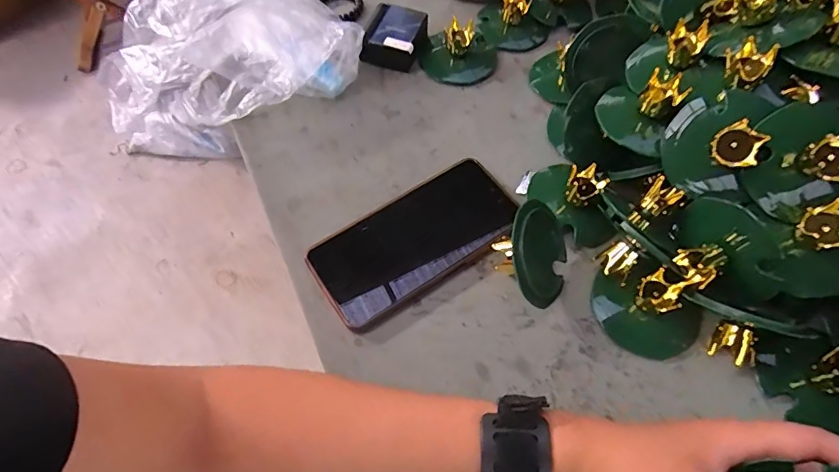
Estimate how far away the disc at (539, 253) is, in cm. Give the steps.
Edges: (537, 200), (541, 309)
Real size across the view ≈ 7.8 cm
Apparent size = √((541 − 537)² + (309 − 200)²) = 109 px
Focal length ≈ 470 px
Distance from the camera = focal length × real size ÷ apparent size = 470 × 7.8 ÷ 109 = 33.6 cm
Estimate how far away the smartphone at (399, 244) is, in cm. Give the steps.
Edges: (327, 297), (500, 185)
Real size across the view ≈ 16.2 cm
Apparent size = √((500 − 327)² + (297 − 185)²) = 206 px
Distance from the camera = focal length × real size ÷ apparent size = 470 × 16.2 ÷ 206 = 37.0 cm
